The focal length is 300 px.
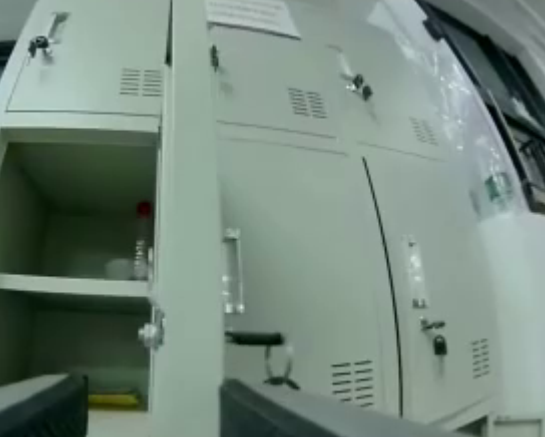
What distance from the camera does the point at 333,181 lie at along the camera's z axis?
0.506 metres

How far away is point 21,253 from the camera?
41.9cm

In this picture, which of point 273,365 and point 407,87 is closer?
point 273,365

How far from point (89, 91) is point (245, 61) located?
0.294m

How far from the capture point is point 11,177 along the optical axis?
0.351 m

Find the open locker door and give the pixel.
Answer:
[185, 175]

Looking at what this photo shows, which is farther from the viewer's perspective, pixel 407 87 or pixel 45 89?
pixel 407 87

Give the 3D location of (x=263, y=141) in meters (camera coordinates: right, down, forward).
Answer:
(-0.011, -0.120, 0.480)

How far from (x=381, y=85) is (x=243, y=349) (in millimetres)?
635

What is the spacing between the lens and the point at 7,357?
1.138 feet

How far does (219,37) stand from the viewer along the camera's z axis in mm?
553

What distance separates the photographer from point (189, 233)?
104 mm

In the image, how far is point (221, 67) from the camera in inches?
20.31

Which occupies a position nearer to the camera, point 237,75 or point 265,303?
point 265,303

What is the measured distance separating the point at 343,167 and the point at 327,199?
0.078 meters

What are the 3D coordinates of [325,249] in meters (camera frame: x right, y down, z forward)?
(0.075, 0.043, 0.449)

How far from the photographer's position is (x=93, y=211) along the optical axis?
0.642 metres

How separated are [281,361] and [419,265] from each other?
274mm
